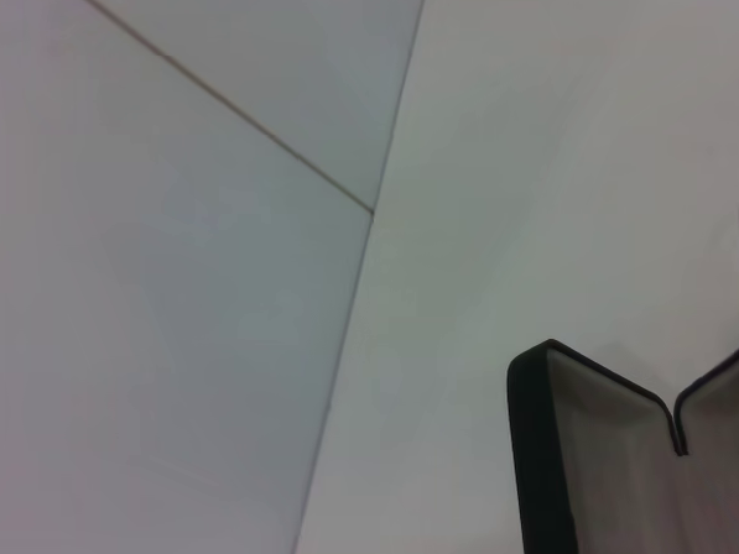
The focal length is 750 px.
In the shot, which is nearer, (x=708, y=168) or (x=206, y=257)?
(x=708, y=168)

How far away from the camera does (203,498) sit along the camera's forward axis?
1.205ft

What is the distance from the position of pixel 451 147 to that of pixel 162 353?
0.769 feet

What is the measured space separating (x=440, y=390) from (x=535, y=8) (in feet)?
0.89

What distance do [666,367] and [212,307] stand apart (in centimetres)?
22.1

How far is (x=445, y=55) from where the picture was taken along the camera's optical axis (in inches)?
22.10

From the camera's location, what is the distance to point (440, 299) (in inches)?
16.90

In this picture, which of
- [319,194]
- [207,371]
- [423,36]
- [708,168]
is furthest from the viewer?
[423,36]

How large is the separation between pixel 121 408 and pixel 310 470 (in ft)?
0.38

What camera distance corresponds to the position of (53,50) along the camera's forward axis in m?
0.37

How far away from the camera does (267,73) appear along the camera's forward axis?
46.0 cm

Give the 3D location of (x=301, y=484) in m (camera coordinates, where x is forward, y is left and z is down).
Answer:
(0.409, 0.037, 0.112)

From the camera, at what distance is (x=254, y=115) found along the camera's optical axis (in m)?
0.44

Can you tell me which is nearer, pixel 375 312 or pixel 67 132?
pixel 67 132

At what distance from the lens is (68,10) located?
37.9 cm

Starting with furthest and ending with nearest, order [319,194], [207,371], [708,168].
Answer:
[319,194] > [207,371] > [708,168]

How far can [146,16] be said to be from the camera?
411mm

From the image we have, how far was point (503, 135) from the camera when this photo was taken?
0.46 m

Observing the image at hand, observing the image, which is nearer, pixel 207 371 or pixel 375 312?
pixel 207 371

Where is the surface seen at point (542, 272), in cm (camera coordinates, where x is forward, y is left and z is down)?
(38.1, -8.7, -0.2)

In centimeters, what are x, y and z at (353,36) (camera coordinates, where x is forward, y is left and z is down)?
(52.3, 1.1, -16.7)

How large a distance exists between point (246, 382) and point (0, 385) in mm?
121

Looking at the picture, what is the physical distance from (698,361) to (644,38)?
0.653ft
